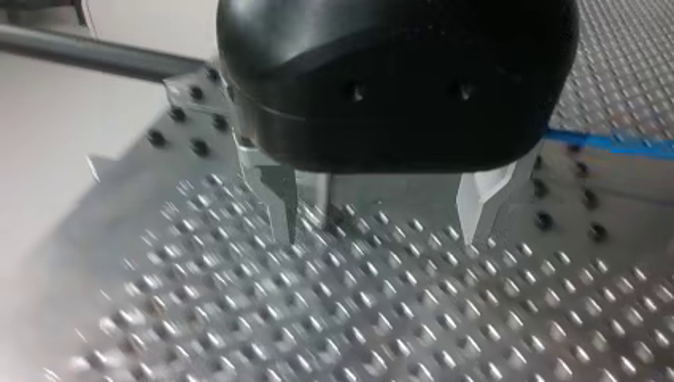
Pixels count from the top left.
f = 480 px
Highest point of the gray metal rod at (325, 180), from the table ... 3cm
